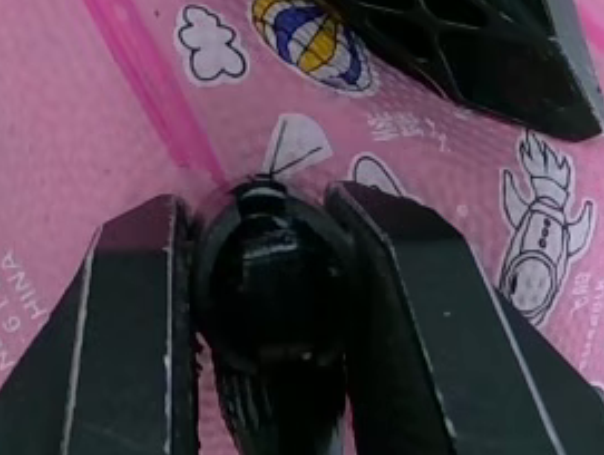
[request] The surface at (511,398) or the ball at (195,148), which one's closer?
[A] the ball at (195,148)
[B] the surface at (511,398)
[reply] B
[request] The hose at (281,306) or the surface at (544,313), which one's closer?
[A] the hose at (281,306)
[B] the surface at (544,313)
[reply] A
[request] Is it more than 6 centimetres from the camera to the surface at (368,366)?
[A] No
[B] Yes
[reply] B
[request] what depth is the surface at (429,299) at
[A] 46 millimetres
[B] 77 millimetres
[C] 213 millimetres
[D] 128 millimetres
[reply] B
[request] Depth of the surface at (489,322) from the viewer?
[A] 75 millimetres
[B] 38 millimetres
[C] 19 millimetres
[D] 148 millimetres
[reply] A
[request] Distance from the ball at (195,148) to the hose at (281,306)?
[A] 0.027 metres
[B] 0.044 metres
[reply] A
